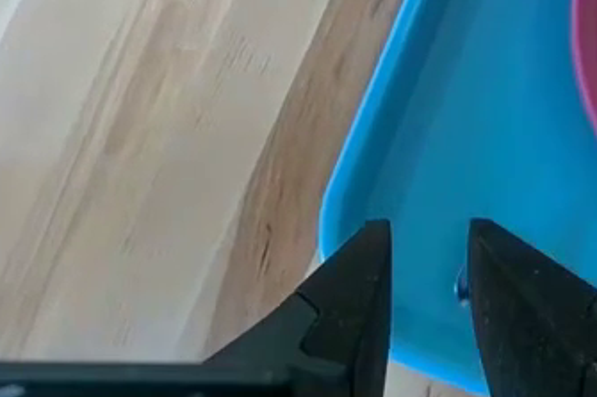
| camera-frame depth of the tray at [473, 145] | 30.0 centimetres |
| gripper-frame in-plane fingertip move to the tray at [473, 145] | 3.6 centimetres right; 4.6 centimetres down |
